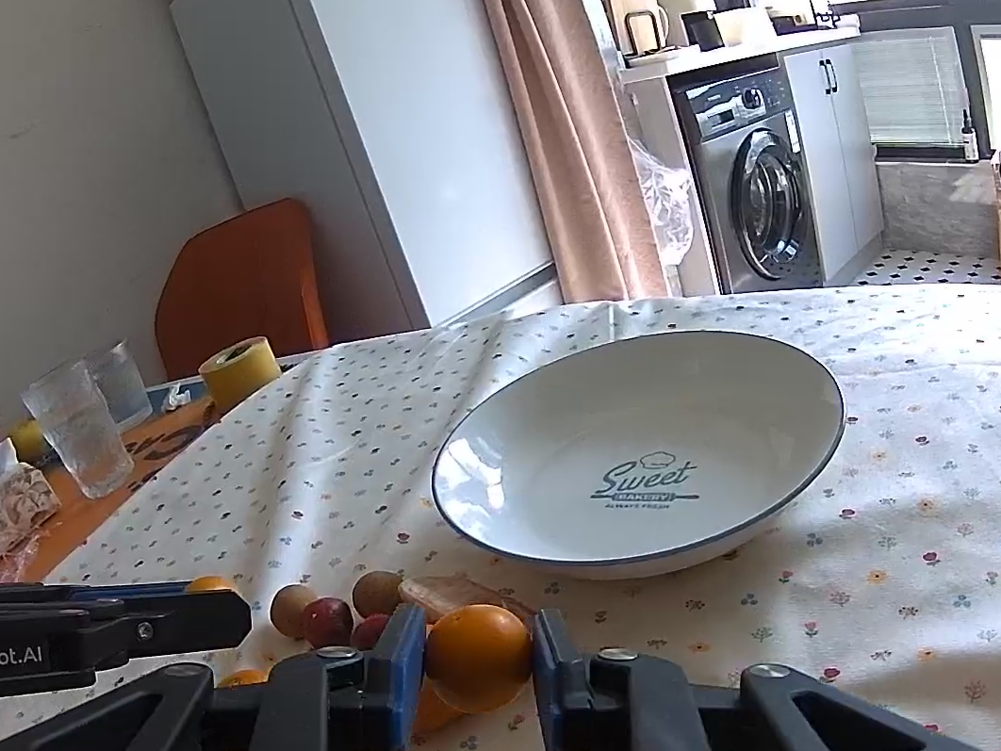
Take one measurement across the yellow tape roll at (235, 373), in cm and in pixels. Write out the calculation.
True size ≈ 7.9 cm
Opposite edges: (208, 391), (273, 353)
Apparent size = √((273 - 208)² + (391 - 353)²) = 75 px
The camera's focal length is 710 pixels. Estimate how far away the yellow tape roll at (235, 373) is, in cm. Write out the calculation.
Distance = focal length × true size / apparent size = 710 × 7.9 / 75 = 74.8 cm
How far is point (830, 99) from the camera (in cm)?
201.1
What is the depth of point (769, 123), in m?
1.763
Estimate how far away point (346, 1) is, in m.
0.982
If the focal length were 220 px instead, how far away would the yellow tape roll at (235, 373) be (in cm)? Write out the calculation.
Distance = focal length × true size / apparent size = 220 × 7.9 / 75 = 23.2 cm
